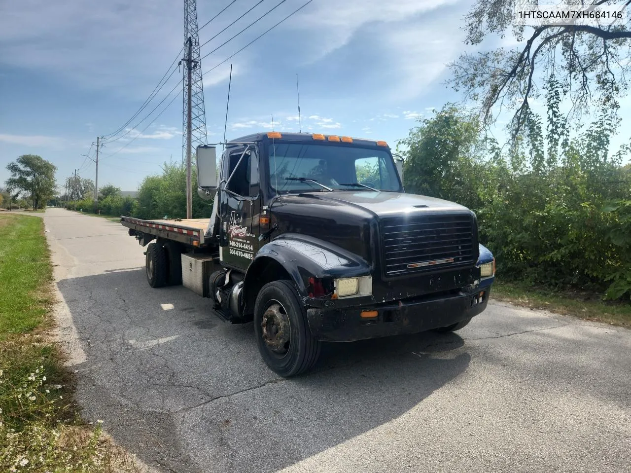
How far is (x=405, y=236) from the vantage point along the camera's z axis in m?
3.78

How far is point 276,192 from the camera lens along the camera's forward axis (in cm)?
465

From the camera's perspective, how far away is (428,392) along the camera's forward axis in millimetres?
3691

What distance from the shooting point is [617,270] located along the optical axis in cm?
683

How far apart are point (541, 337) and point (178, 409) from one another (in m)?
4.15

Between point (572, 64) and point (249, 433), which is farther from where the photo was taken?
point (572, 64)

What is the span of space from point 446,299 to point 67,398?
134 inches

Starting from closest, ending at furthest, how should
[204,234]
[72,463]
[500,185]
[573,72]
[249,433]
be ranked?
[72,463]
[249,433]
[204,234]
[500,185]
[573,72]

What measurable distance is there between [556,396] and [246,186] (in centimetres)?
368

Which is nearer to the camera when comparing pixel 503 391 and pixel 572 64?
pixel 503 391

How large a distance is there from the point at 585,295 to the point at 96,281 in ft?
30.3

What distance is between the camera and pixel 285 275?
4.19 meters

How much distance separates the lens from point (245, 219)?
505 cm

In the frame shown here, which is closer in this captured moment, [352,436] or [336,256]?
[352,436]

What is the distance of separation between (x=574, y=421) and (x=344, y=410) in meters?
1.69

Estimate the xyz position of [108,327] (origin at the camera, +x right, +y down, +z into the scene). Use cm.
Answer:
(-277, 122, 575)

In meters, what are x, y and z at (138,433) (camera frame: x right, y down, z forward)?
(-1.28, 1.43, 3.12)

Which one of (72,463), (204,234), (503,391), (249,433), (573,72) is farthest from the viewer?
(573,72)

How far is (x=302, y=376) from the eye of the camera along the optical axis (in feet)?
13.3

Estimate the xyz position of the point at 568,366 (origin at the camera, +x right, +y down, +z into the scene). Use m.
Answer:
(2.46, 1.27, 4.20)

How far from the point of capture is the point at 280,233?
14.6 ft

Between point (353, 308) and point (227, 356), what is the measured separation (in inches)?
70.3

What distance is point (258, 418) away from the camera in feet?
10.9
